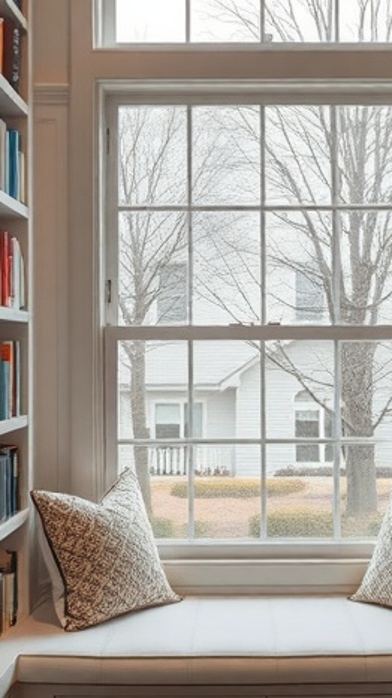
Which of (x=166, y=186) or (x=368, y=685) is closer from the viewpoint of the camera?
(x=368, y=685)

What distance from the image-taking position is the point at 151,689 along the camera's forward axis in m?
2.28

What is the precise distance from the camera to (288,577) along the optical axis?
9.31 ft

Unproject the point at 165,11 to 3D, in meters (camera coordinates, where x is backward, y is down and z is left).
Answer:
(-2.98, -1.10, 0.10)

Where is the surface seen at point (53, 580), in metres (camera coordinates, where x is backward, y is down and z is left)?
(-2.61, 0.67, 0.41)

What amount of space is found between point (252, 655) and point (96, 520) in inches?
23.9

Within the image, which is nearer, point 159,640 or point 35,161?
point 159,640

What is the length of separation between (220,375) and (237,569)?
0.63m

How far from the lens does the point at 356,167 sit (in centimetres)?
294

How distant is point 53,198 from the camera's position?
2910 millimetres

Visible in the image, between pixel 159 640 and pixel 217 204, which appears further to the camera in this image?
pixel 217 204

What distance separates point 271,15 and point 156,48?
0.41 m

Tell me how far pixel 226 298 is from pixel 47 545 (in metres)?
0.96

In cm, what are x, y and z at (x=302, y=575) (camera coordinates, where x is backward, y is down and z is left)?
(-283, 73, -34)

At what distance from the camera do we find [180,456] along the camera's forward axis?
2.94m

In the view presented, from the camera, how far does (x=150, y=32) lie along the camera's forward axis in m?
2.98

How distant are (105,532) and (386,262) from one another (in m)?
1.25

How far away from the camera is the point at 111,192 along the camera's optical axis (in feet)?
9.77

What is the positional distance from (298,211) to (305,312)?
330 millimetres

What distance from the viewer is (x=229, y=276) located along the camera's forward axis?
2.95 m

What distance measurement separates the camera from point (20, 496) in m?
2.73
